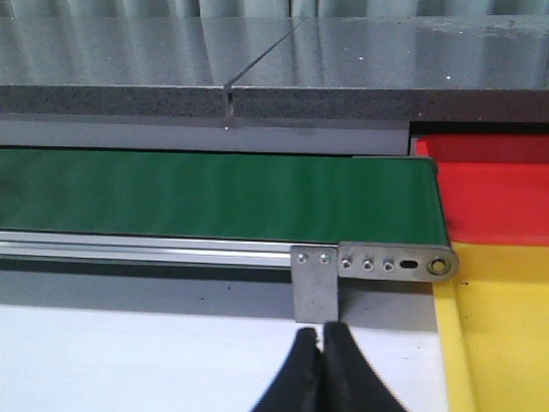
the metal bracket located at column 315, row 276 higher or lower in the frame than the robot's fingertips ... higher
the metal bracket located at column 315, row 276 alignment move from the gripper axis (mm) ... left 6, down 83
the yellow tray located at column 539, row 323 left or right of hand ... right
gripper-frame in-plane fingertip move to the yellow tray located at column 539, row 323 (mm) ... right 157, down 120
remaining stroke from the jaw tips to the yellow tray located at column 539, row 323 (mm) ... 217
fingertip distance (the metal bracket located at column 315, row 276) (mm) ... 233
